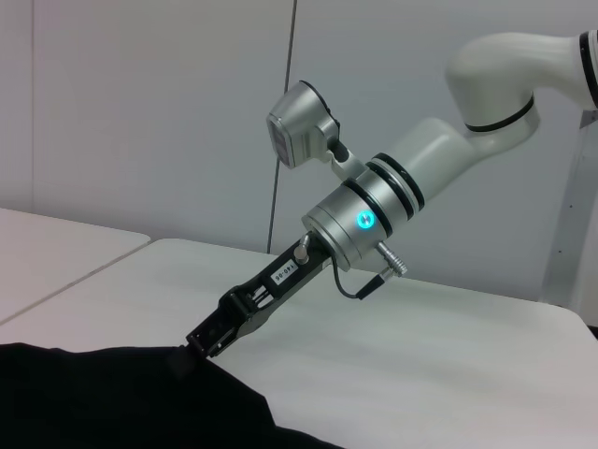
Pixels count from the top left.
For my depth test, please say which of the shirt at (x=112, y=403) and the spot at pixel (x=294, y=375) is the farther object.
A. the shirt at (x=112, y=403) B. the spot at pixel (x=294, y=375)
B

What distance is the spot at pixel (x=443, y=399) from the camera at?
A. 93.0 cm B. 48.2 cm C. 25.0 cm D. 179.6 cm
B

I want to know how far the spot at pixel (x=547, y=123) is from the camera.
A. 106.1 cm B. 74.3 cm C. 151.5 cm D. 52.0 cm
B

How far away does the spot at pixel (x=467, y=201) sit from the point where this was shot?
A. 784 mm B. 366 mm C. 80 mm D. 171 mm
A

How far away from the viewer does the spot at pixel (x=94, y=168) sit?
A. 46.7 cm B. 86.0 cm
B

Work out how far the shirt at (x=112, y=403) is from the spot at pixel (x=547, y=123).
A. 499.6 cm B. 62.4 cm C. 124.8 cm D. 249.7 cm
B

